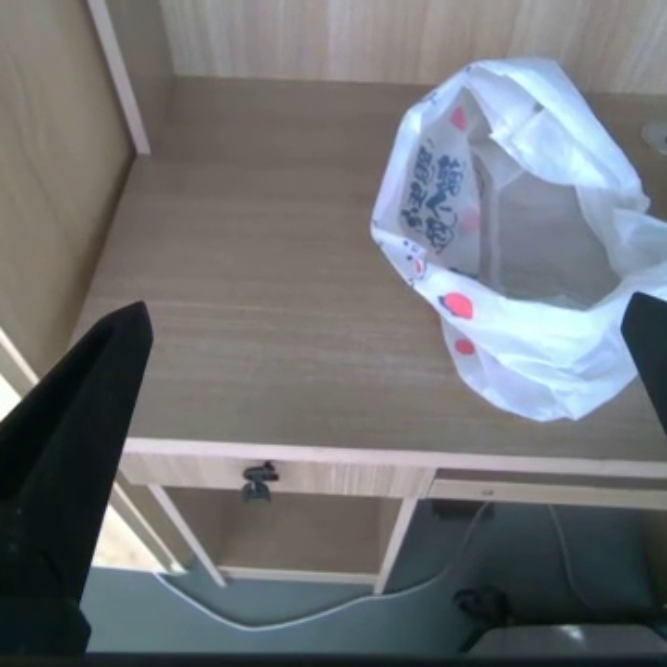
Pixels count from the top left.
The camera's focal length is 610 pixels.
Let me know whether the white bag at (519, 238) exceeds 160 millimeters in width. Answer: Yes
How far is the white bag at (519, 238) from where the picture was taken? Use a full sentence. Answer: The depth of the white bag at (519, 238) is 59.3 centimeters.
